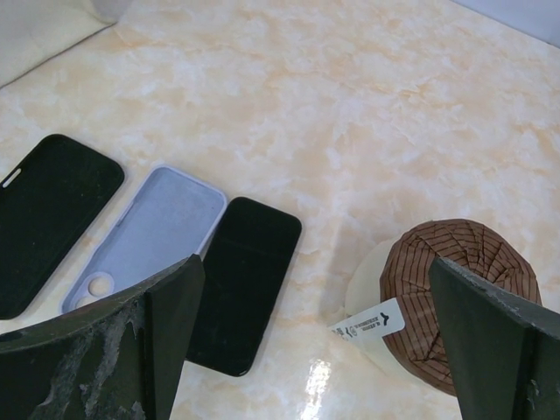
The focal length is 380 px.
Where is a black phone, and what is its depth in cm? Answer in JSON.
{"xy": [248, 258], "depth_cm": 33.7}
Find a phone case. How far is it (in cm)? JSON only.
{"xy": [28, 222], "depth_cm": 31.0}
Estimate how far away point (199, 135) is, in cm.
37.1
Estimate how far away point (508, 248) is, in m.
0.262
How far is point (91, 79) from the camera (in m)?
0.367
